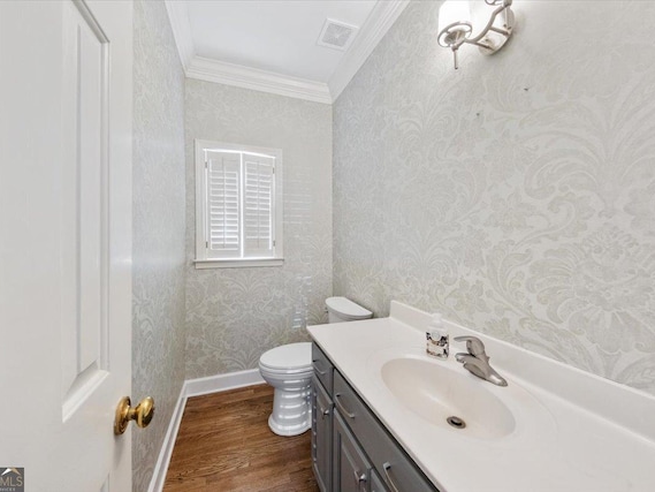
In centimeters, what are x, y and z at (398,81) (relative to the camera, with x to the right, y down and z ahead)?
(37, -87, 141)

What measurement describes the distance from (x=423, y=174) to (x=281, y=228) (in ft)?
4.03

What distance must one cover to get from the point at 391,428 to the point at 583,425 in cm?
47

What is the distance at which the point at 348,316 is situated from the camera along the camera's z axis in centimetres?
168

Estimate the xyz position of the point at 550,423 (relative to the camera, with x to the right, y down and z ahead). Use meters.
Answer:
(0.55, 0.44, 0.67)

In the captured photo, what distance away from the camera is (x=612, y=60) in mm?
674

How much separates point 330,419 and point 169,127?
1.64m

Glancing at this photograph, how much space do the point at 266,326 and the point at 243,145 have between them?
57.0 inches

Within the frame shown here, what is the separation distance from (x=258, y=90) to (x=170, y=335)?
186 cm

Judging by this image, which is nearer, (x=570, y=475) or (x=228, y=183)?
(x=570, y=475)

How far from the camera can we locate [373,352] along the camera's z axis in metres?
1.04

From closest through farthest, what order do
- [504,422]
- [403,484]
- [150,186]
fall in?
[403,484] < [504,422] < [150,186]

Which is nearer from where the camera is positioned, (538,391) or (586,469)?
(586,469)

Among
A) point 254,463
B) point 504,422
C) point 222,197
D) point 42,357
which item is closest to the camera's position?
point 42,357

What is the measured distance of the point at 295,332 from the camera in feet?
7.29

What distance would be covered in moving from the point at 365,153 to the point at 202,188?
3.98 feet

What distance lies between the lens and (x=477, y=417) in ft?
2.74

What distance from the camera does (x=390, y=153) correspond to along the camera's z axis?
1489mm

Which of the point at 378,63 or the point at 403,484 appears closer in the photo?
the point at 403,484

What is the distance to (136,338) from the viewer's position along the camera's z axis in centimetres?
94

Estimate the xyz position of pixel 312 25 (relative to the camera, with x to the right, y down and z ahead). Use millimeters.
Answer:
(-98, -1331, 1595)

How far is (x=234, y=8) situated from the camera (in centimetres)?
147

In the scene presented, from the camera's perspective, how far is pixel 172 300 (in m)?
1.48
